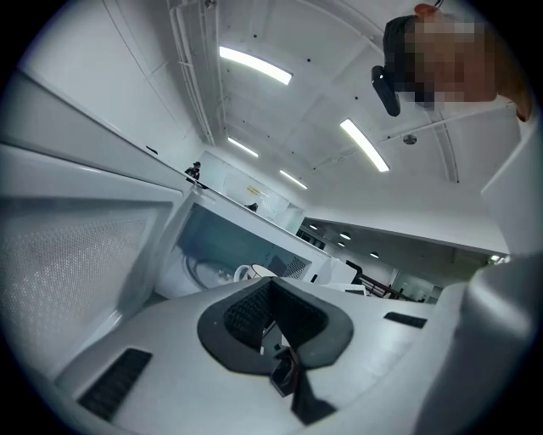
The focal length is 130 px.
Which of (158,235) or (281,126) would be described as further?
(281,126)

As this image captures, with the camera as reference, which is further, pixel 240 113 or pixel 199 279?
pixel 240 113

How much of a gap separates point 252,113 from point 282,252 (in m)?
4.583

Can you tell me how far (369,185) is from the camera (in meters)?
3.152

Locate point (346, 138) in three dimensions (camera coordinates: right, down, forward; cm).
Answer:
(186.2, -191.6, 262.4)

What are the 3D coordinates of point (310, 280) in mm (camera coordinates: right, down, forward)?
(96, 159, 283)

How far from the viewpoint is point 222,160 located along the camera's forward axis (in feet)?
16.511

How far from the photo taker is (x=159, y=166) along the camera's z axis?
0.086 metres

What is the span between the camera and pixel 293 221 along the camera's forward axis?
5.699 m

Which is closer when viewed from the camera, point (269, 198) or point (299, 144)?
point (299, 144)

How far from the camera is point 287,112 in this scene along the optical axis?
284.9 cm

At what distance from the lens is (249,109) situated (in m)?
3.277

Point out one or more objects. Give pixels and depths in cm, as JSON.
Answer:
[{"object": "cup", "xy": [255, 273], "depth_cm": 22.3}]

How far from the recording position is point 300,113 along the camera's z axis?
2.673m

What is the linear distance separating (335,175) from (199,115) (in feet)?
16.156

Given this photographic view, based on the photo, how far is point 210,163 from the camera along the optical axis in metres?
4.934

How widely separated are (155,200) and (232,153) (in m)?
5.921

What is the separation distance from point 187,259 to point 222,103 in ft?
12.760
